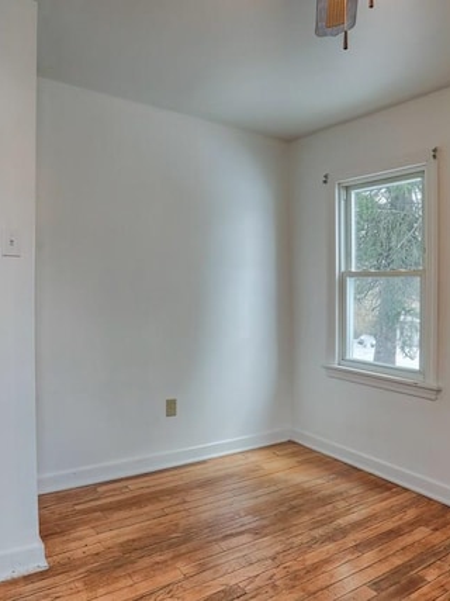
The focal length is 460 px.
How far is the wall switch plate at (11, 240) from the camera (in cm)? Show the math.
Opposite edges: (11, 227), (11, 257)
True span ≈ 12.3 cm
Span in pixels = 257 − 227 = 30 px
Distance = focal length × true span / span in pixels = 460 × 12.3 / 30 = 188.6 cm
